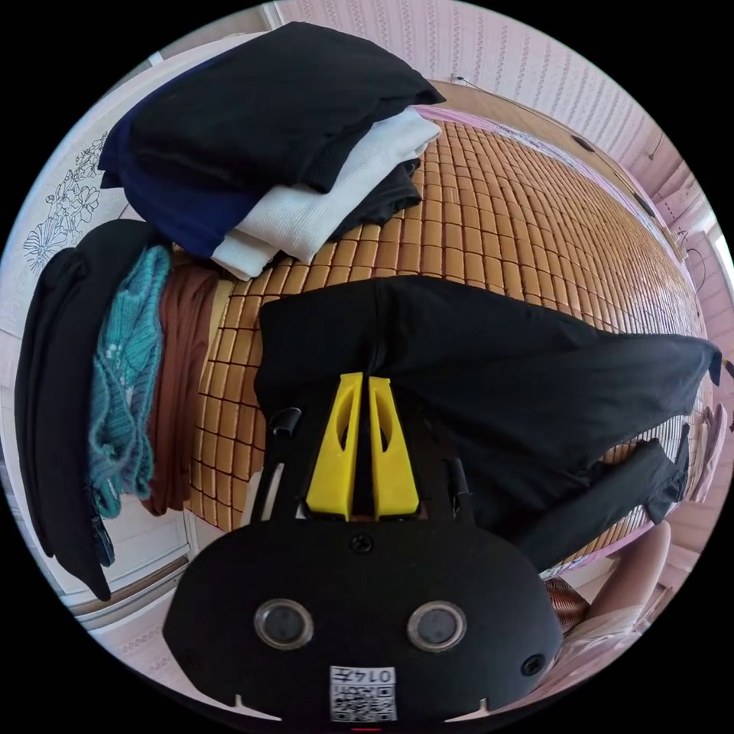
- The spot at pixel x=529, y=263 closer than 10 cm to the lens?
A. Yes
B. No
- B.
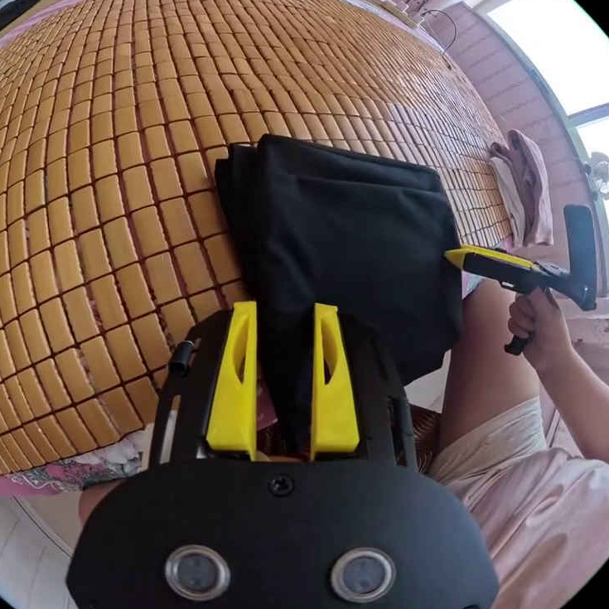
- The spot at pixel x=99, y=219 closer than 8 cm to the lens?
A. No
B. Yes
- A.
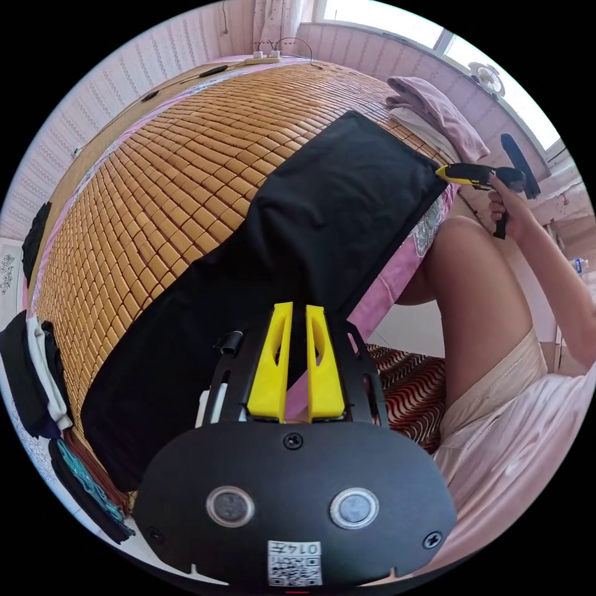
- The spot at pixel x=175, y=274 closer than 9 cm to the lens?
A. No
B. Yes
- A.
